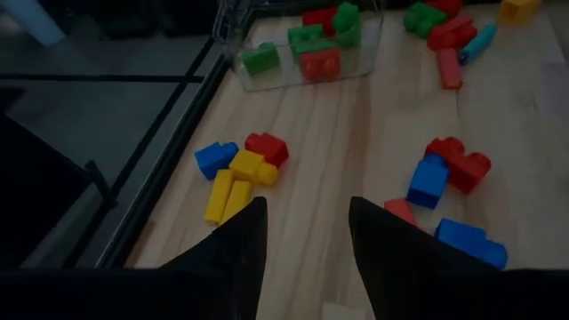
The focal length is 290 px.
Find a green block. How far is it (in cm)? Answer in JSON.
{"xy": [260, 59], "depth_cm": 50.0}
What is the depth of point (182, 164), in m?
0.438
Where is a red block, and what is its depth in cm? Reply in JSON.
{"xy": [471, 165], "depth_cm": 30.7}
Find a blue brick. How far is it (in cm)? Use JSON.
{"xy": [431, 172], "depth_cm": 31.1}
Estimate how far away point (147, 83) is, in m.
2.134
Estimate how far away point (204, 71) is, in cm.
205.8
